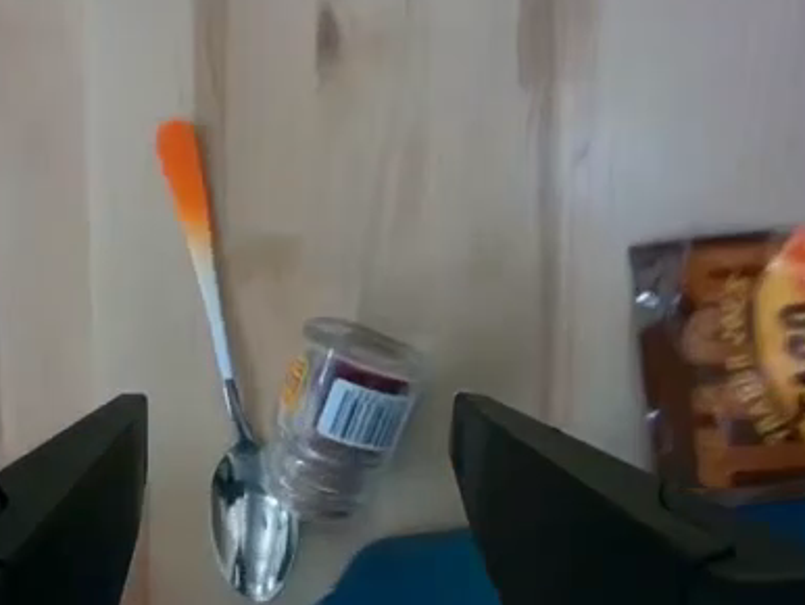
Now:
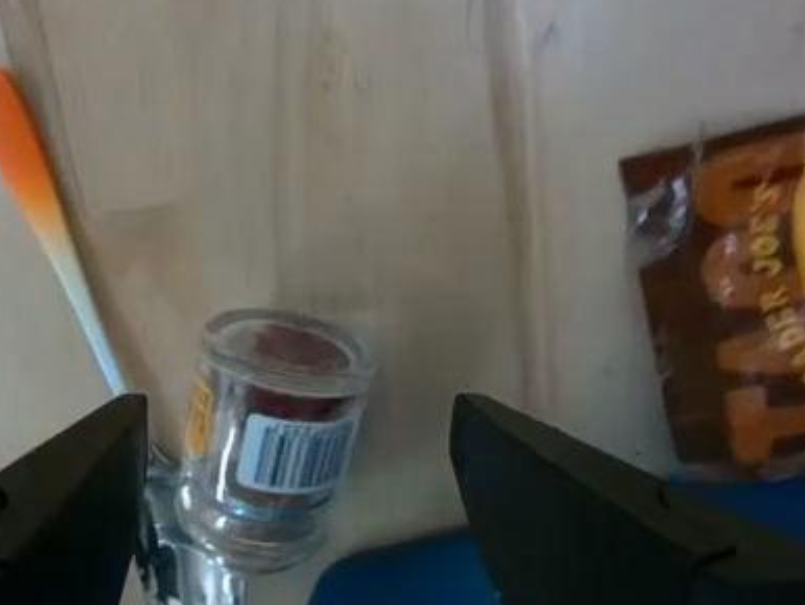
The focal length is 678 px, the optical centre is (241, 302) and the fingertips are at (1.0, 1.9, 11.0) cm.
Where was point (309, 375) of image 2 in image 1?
[382, 358]
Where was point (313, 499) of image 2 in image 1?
[369, 459]
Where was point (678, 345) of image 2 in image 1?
[663, 389]
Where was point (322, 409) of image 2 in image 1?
[387, 386]
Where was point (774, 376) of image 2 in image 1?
[734, 421]
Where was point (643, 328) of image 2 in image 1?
[637, 373]
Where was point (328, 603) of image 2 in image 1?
[360, 574]
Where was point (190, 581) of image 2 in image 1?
[257, 526]
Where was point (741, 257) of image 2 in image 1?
[713, 327]
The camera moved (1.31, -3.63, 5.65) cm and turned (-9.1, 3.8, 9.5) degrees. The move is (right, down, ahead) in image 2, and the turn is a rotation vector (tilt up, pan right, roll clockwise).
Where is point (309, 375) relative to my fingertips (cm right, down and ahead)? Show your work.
Same point in image 1: (382, 358)
Lens distortion: small
Corrected for the turn = (382, 358) rotated by (9.1, -3.8, -9.5) degrees = (334, 230)
Disparity in y = 230 - 375 = -145 px
Pixels from centre = 230 - 302 = -72 px
Depth = (focal length * move down - pixels from centre * move ahead) / disparity = (678 * (-3.63) - (-72) * 5.65) / (-145) = (-2461.14 - (-406.8)) / (-145) = -2054.34 / (-145) = 14.2 cm
Right of the camera = (x - centre x) * depth / focal length = (309 - 241) * 14.2 / 678 = 1.4 cm
Down from the camera = (y - centre y) * depth / focal length = (375 - 302) * 14.2 / 678 = 1.5 cm
From the fingertips = (right, down, depth) - fingertips = (1.4, 1.5, 14.2) - (1.0, 1.9, 11.0) = (0.4, -0.4, 3.2) cm
If I closed now, would that point be between the fingertips? no
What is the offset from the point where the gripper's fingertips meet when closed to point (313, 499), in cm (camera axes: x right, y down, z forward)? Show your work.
Same point in image 1: (369, 459)
Lens distortion: small
Corrected for the turn = (369, 459) rotated by (9.1, -3.8, -9.5) degrees = (335, 329)
Disparity in y = 329 - 499 = -170 px
Pixels from centre = 329 - 302 = 27 px
Depth = (focal length * move down - pixels from centre * move ahead) / disparity = (678 * (-3.63) - 27 * 5.65) / (-170) = (-2461.14 - 152.55) / (-170) = -2613.69 / (-170) = 15.4 cm
Right of the camera = (x - centre x) * depth / focal length = (313 - 241) * 15.4 / 678 = 1.6 cm
Down from the camera = (y - centre y) * depth / focal length = (499 - 302) * 15.4 / 678 = 4.5 cm
From the fingertips = (right, down, depth) - fingertips = (1.6, 4.5, 15.4) - (1.0, 1.9, 11.0) = (0.6, 2.6, 4.4) cm
If I closed now, would that point be between the fingertips? no
